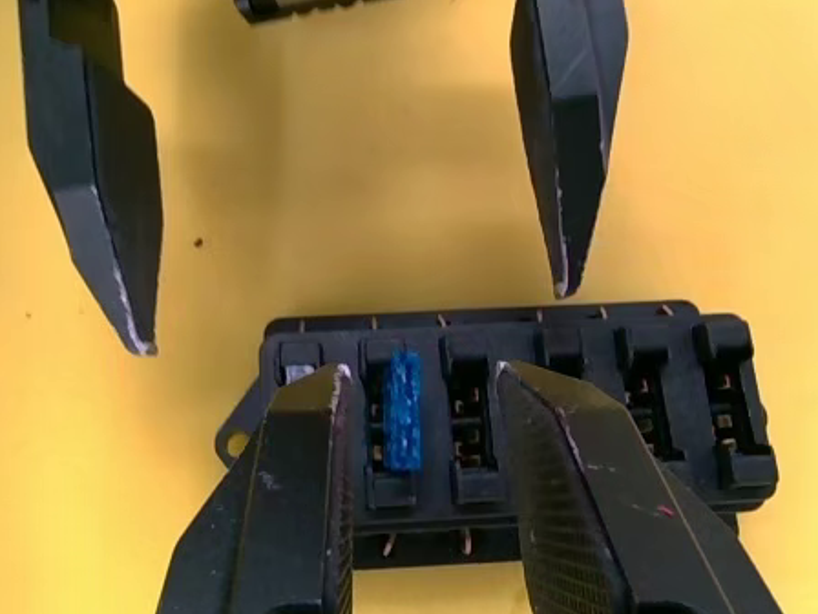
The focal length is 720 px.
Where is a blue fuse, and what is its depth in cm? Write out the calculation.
Location: (404, 379)
Edge pixels: (402, 353), (402, 470)
Size in pixels = 470 - 353 = 117 px
Physical size: about 2.0 cm
Depth = focal length * physical size / size in pixels = 720 * 2.0 / 117 = 12.3 cm
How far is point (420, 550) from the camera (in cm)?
13.4
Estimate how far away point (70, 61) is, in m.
0.119
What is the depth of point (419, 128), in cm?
17.0
